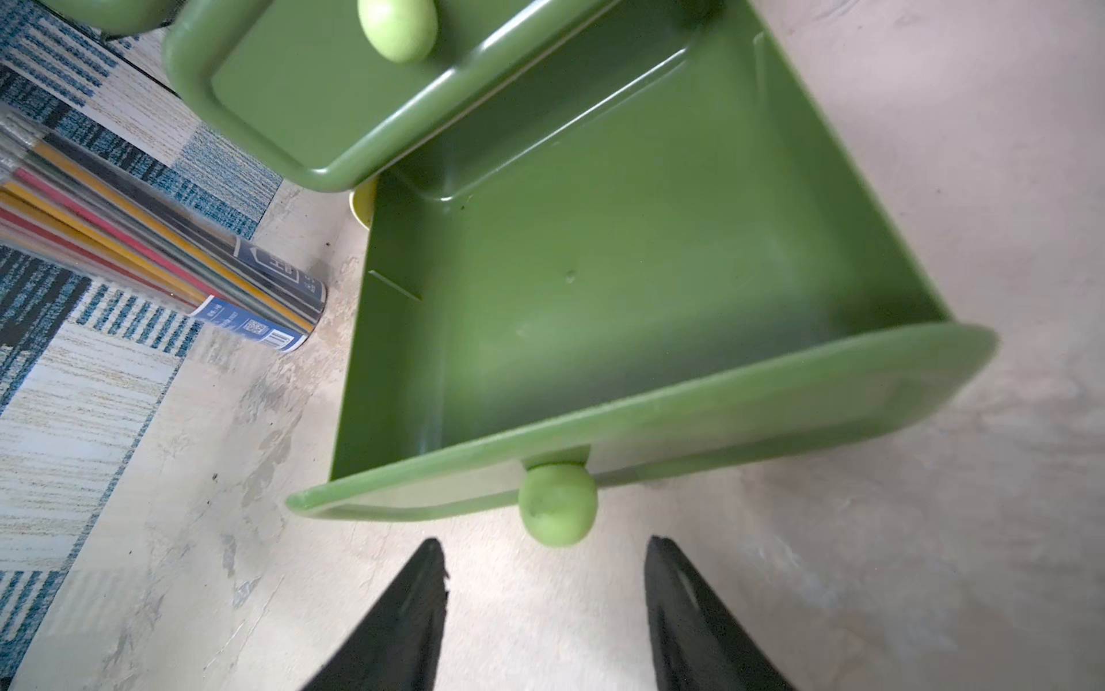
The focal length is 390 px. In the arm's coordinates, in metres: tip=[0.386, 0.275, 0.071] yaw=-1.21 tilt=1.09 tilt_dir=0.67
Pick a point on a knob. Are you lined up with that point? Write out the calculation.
Knob: at (556, 505)
Going straight down, the gripper lands at: (628, 574)
Error right in the picture ≈ -0.004 m
Error up in the picture ≈ 0.014 m
Picture right, in the arm's axes = (cos(yaw), sin(yaw)) = (cos(-1.21), sin(-1.21)) = (0.353, -0.936)
Picture up, in the arm's axes = (-sin(yaw), cos(yaw)) = (0.936, 0.353)
Move = error right · picture right + error up · picture up = -0.004 · (0.353, -0.936) + 0.014 · (0.936, 0.353) = (0.012, 0.009) m
New position = tip + move = (0.386, 0.275) + (0.012, 0.009) = (0.398, 0.284) m
Length of the move = √(0.012² + 0.009²) = 0.015 m
Lined up (within 0.02 m)? 0.015 < 0.02, so yes
